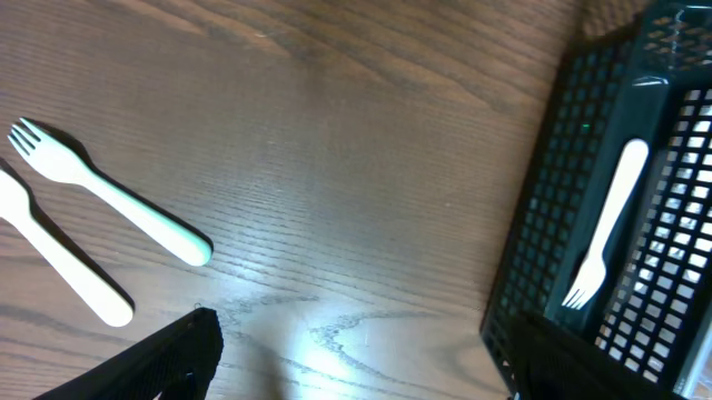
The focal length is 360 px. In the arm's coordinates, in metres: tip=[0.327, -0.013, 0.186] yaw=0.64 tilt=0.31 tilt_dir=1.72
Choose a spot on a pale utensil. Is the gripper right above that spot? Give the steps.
Pale utensil: at (56, 161)
Going straight down, the gripper lands at: (320, 198)
Offset right in the picture: about -0.185 m
Offset up in the picture: about 0.031 m
Picture right, in the arm's axes = (cos(yaw), sin(yaw)) = (cos(0.64), sin(0.64)) = (0.802, 0.597)
Picture up, in the arm's axes = (-sin(yaw), cos(yaw)) = (-0.597, 0.802)
Move = offset right * picture right + offset up * picture up = -0.185 * (0.802, 0.597) + 0.031 * (-0.597, 0.802) = (-0.167, -0.086) m
New position = tip + move = (0.327, -0.013) + (-0.167, -0.086) = (0.160, -0.099) m
Distance to move = sqrt((-0.167)^2 + (-0.086)^2) = 0.188 m
Lined up (within 0.02 m)? 0.188 >= 0.02, so no
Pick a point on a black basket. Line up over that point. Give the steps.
Black basket: at (631, 327)
Going straight down, the gripper lands at: (320, 198)
Offset right in the picture: about 0.244 m
Offset up in the picture: about -0.101 m
Picture right, in the arm's axes = (cos(yaw), sin(yaw)) = (cos(0.64), sin(0.64)) = (0.802, 0.597)
Picture up, in the arm's axes = (-sin(yaw), cos(yaw)) = (-0.597, 0.802)
Move = offset right * picture right + offset up * picture up = 0.244 * (0.802, 0.597) + (-0.101) * (-0.597, 0.802) = (0.256, 0.065) m
New position = tip + move = (0.327, -0.013) + (0.256, 0.065) = (0.583, 0.052) m
Distance to move = sqrt(0.256^2 + 0.065^2) = 0.264 m
Already lined up (within 0.02 m)? 0.264 >= 0.02, so no
